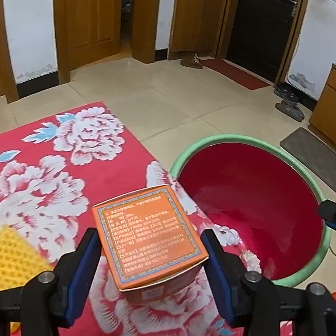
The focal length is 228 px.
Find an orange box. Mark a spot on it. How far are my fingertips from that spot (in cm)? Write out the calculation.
Where the fingertips would meet: pixel (153, 234), depth ≈ 13.1 cm
Orange box: pixel (150, 237), depth ≈ 10.2 cm
Ahead = object depth - fingertip depth = 10.2 - 13.1 = -2.9 cm
Right of the fingertips ≈ -0.1 cm
Down from the fingertips ≈ -0.6 cm
Distance = sqrt(ahead^2 + right^2 + down^2) = sqrt((-2.9)^2 + (-0.1)^2 + (-0.6)^2) = 3.0 cm
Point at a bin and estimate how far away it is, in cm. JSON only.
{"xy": [252, 204], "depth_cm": 43.6}
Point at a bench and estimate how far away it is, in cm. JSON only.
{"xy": [45, 171], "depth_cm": 26.3}
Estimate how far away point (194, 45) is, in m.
2.24
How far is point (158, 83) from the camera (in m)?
1.74
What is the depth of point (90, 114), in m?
0.36
